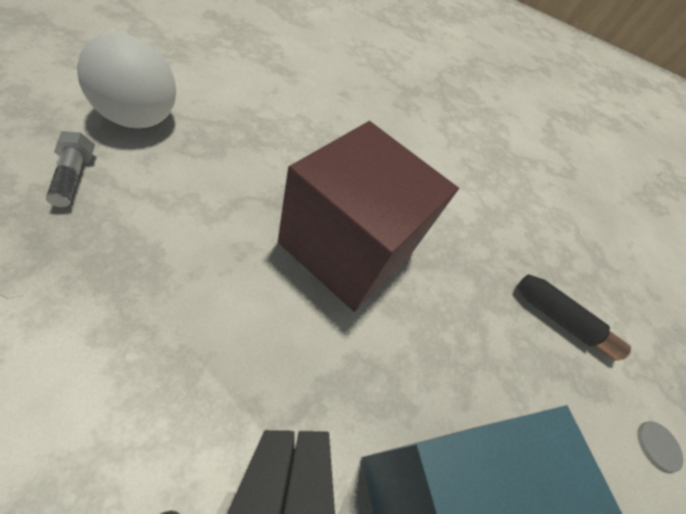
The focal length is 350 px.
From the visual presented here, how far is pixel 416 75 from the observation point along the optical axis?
0.900 ft

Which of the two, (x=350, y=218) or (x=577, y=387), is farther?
(x=577, y=387)

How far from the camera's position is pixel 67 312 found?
0.407ft

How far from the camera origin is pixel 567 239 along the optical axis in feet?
0.690

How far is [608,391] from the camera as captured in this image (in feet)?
0.523

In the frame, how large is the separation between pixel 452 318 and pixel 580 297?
82mm

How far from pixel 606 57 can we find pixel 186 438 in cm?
53.8

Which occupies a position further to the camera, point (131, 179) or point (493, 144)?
point (493, 144)

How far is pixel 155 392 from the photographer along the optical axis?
0.117m

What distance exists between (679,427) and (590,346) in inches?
1.88

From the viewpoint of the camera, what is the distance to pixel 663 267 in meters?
0.217

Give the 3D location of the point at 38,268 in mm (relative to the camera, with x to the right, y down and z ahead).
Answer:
(-113, 4, 130)

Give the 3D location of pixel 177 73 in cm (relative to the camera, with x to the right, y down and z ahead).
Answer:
(-9.9, -10.9, 20.8)

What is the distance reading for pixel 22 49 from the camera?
18.9cm

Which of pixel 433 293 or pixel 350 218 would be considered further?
pixel 433 293

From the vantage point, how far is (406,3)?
0.347m

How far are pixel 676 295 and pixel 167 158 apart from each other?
295 mm

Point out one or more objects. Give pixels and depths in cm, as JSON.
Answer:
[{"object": "coin", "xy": [660, 446], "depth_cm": 14.8}, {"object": "cube", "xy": [359, 210], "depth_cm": 11.8}, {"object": "plug", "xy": [573, 317], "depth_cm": 16.3}, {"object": "bolt", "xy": [69, 167], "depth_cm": 14.5}, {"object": "ball", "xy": [126, 80], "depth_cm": 14.9}]
